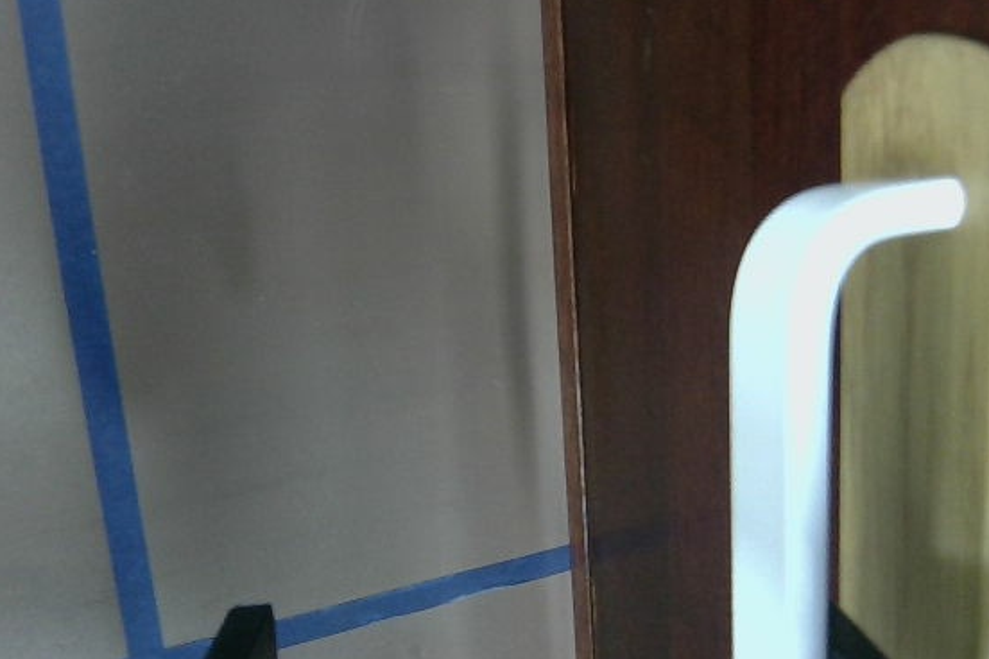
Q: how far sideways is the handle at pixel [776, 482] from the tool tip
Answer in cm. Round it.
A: 4 to the right
